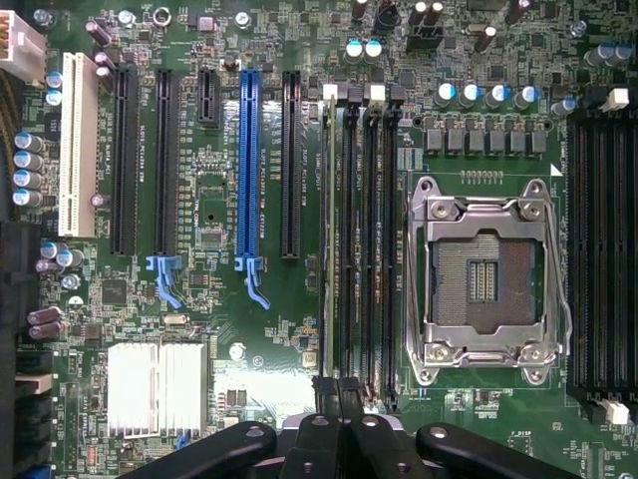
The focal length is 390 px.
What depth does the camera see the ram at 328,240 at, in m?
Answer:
approximately 0.196 m
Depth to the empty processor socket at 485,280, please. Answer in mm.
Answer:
approximately 196 mm
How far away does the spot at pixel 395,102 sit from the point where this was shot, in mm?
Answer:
approximately 183 mm
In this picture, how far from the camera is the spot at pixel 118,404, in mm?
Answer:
approximately 184 mm
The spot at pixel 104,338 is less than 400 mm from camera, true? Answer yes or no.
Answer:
yes
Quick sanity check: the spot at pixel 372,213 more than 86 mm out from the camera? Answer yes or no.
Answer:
yes
